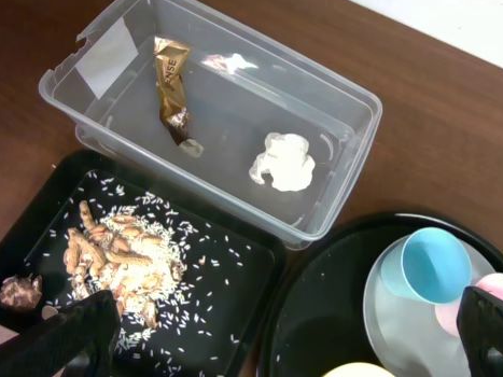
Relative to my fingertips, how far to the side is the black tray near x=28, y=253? 28.6 cm left
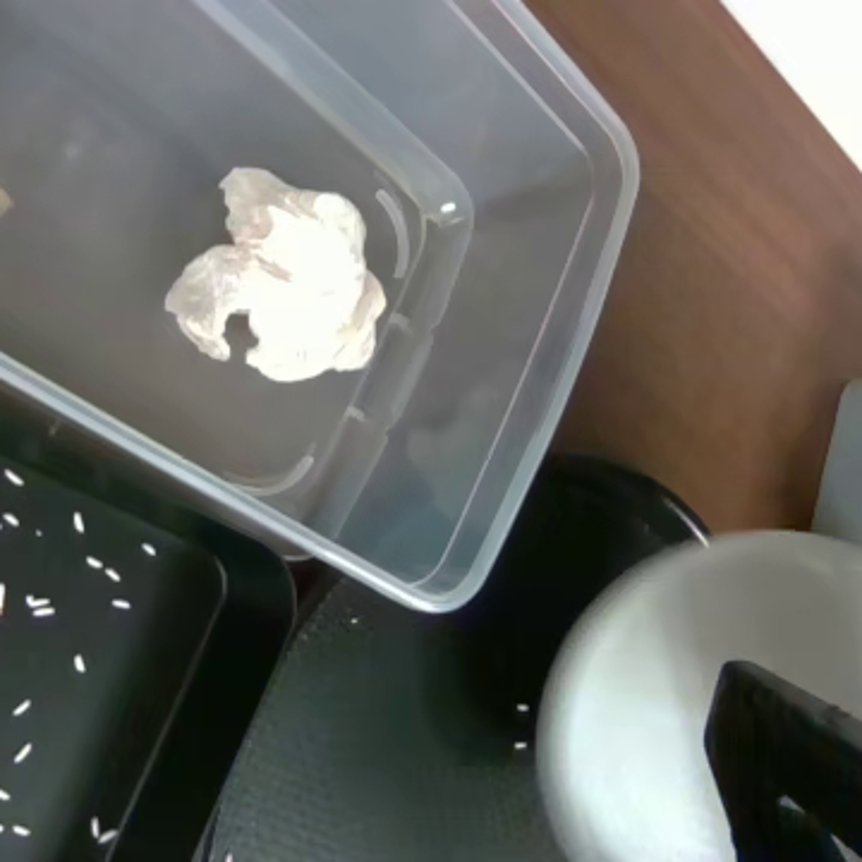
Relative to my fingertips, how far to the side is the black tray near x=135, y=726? 7.4 cm left
